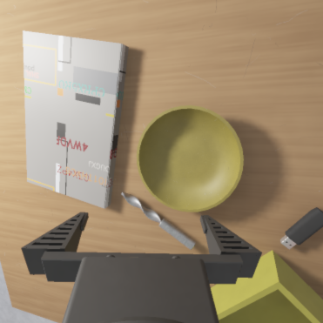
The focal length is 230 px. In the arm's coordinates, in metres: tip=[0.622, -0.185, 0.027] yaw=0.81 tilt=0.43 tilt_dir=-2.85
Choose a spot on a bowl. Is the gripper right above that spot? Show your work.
Bowl: at (190, 158)
Where the gripper would land: (184, 173)
Error right in the picture ≈ 0.005 m
Error up in the picture ≈ 0.018 m
Picture right, in the arm's axes = (cos(yaw), sin(yaw)) = (cos(0.81), sin(0.81)) = (0.689, 0.724)
Picture up, in the arm's axes = (-sin(yaw), cos(yaw)) = (-0.724, 0.689)
Move = error right × picture right + error up × picture up = 0.005 × (0.689, 0.724) + 0.018 × (-0.724, 0.689) = (-0.010, 0.016) m
Goal = tip + move = (0.622, -0.185) + (-0.010, 0.016) = (0.612, -0.169) m
Length of the move = √((-0.010)² + 0.016²) = 0.019 m
Lined up (within 0.02 m)? 0.019 < 0.02, so yes
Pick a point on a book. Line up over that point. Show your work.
Book: at (73, 113)
Where the gripper would land: (184, 173)
Error right in the picture ≈ -0.146 m
Error up in the picture ≈ 0.061 m
Picture right, in the arm's axes = (cos(yaw), sin(yaw)) = (cos(0.81), sin(0.81)) = (0.689, 0.724)
Picture up, in the arm's axes = (-sin(yaw), cos(yaw)) = (-0.724, 0.689)
Move = error right × picture right + error up × picture up = -0.146 × (0.689, 0.724) + 0.061 × (-0.724, 0.689) = (-0.145, -0.064) m
Goal = tip + move = (0.622, -0.185) + (-0.145, -0.064) = (0.477, -0.249) m
Length of the move = √((-0.145)² + (-0.064)²) = 0.158 m
Lined up before moving (within 0.02 m)? 0.158 ≥ 0.02, so no
